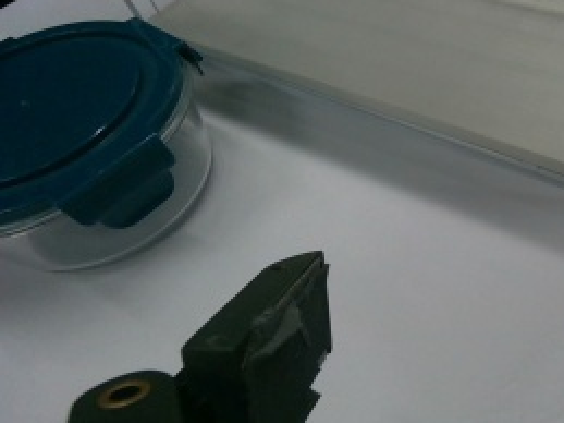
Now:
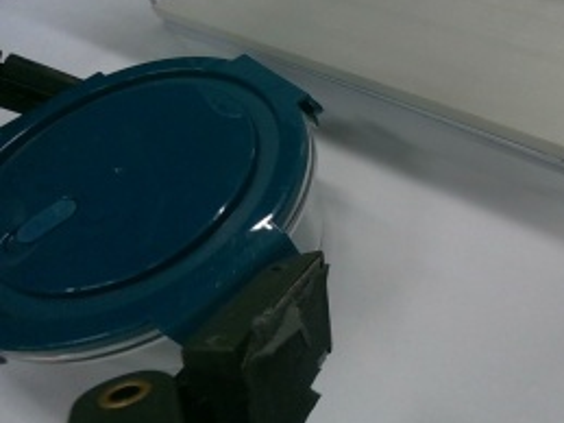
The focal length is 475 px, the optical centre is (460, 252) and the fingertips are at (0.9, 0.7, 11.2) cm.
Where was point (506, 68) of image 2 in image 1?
[481, 79]
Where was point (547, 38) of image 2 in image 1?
[522, 50]
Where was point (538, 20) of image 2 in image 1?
[513, 33]
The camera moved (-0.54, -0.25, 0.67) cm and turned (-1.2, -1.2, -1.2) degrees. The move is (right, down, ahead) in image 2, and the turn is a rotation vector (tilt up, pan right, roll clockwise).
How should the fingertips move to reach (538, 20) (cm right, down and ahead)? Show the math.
Match in image 1: (513, 33)
Lens distortion: small
With the camera's turn undone = (513, 33) rotated by (1.2, 1.2, 1.2) degrees = (528, 21)
Disparity in x = 528 - 538 = -10 px
Pixels from centre = 528 - 460 = 68 px
Depth = (focal length · move right - pixels from centre · move ahead) / disparity = (475 · (-0.54) - 68 · 0.67) / (-10) = (-256.5 - 45.56) / (-10) = -302.06 / (-10) = 30.2 cm
Right of the camera = (x - centre x) · depth / focal length = (538 - 460) · 30.2 / 475 = 5.0 cm
Down from the camera = (y - centre y) · depth / focal length = (20 - 252) · 30.2 / 475 = -14.8 cm
From the fingertips = (right, down, depth) - fingertips = (5.0, -14.8, 30.2) - (0.9, 0.7, 11.2) = (4.1, -15.5, 19.0) cm
Between the fingers? no
